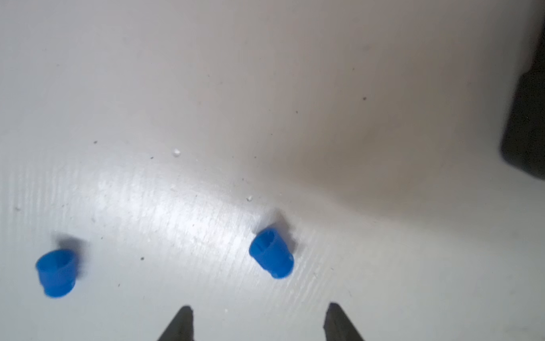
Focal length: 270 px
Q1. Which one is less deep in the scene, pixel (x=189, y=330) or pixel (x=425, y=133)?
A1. pixel (x=189, y=330)

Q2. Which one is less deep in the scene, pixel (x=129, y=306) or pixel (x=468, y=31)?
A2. pixel (x=468, y=31)

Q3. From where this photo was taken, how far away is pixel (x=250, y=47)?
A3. ~11.7 centimetres

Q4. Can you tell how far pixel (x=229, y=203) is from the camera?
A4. ~13.6 centimetres

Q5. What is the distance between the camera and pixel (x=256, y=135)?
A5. ~12.7 centimetres

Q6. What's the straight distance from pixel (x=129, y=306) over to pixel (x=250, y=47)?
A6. ~14.8 centimetres

